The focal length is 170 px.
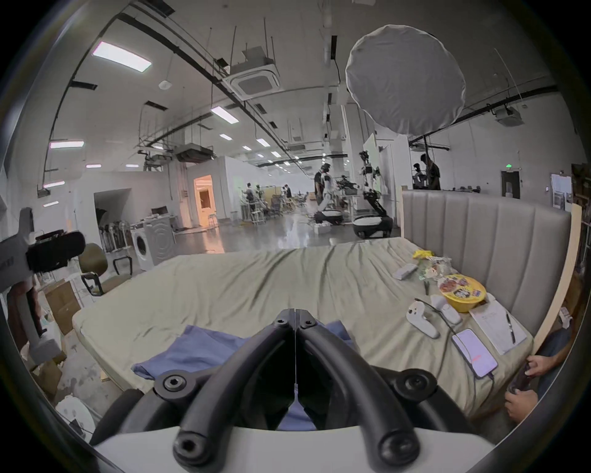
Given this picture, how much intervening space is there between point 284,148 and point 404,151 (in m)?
6.038

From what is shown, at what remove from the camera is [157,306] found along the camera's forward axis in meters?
0.578

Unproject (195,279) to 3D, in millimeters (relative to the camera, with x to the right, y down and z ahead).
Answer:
(-557, 238, 851)

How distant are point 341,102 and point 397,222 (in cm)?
378.8

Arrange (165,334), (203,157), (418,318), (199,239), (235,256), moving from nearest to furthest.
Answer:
1. (418,318)
2. (165,334)
3. (235,256)
4. (199,239)
5. (203,157)

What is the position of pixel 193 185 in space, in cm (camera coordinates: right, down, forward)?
(-460.1, -229.8, 678.6)

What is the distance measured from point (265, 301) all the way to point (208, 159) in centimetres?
798.5

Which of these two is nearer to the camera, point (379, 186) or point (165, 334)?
point (165, 334)

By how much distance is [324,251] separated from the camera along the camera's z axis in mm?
1091

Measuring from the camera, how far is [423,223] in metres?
0.828

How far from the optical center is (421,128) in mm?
878

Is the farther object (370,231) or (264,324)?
(370,231)

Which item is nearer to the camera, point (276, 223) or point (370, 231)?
point (370, 231)

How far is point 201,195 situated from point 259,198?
287.5 centimetres

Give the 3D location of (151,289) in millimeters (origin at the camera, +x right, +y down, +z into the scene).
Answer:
(-814, 296, 737)

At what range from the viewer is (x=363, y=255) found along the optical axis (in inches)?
37.31

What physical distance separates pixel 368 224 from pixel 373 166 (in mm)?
1033

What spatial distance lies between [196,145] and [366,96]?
705.4 cm

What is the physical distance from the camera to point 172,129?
13.778 ft

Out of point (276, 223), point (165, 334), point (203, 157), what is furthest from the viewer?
point (203, 157)

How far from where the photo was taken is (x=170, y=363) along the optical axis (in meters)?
0.305

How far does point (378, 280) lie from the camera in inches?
26.01

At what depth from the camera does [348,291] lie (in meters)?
0.627
